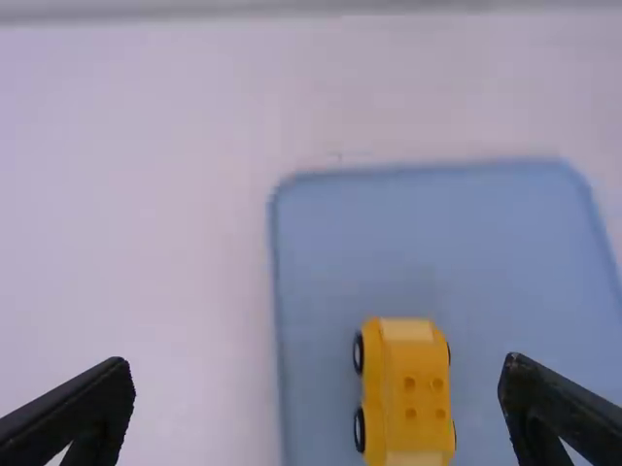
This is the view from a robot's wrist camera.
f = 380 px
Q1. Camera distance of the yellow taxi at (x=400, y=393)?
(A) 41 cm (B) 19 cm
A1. (B)

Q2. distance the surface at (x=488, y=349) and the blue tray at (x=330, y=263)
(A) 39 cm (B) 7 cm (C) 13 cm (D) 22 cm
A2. (C)

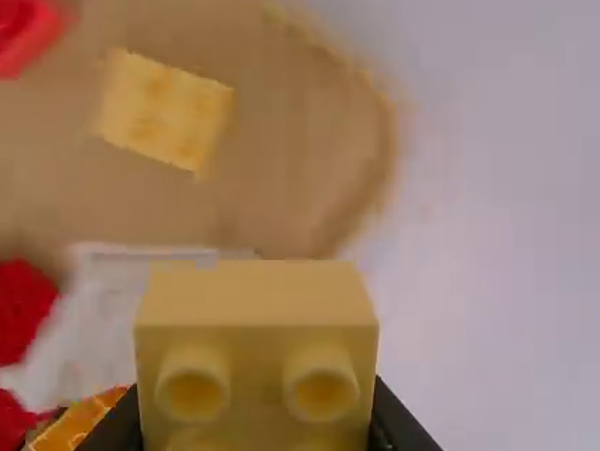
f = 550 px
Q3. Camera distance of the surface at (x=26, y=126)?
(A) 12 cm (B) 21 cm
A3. (B)

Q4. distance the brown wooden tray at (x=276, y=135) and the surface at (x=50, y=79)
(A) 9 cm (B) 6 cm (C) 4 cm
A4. (A)

